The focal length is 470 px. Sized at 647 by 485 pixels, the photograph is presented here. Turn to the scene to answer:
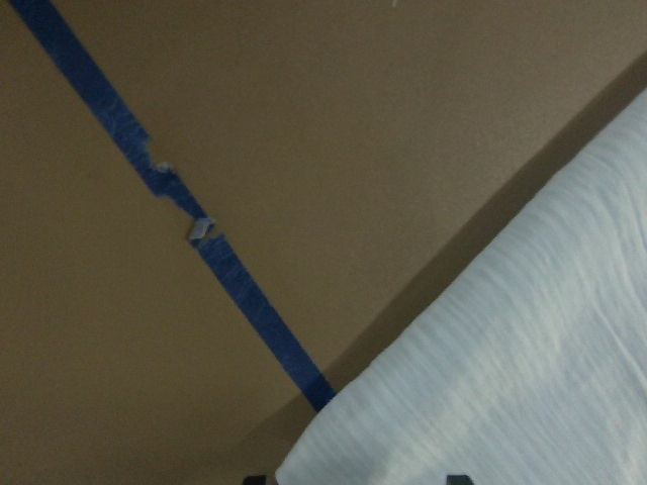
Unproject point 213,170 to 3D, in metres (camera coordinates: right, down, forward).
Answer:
(-0.037, -0.025, 0.157)

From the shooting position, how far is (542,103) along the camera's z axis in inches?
7.13

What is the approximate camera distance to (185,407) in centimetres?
16.5

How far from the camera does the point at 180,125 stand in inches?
5.99

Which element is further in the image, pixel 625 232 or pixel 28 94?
pixel 625 232

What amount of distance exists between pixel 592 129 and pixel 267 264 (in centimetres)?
14.0

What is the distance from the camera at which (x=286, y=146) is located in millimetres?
161

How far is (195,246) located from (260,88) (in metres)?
0.057

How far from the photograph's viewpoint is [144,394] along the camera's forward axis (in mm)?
161

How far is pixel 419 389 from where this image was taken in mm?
166

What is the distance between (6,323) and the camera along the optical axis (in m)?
0.149

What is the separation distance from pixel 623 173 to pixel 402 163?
3.22 inches

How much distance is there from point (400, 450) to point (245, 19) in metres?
0.155

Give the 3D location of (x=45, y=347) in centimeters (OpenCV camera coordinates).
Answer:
(-9.0, 3.3, 15.2)

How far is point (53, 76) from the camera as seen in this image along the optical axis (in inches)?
5.59

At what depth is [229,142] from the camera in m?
0.156

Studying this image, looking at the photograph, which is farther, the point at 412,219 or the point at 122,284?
the point at 412,219

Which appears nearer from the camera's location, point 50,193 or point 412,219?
point 50,193

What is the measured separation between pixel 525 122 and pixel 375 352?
0.105 m

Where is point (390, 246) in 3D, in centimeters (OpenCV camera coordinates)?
(2.5, 0.0, 17.5)

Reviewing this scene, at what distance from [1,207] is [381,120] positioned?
12.6cm
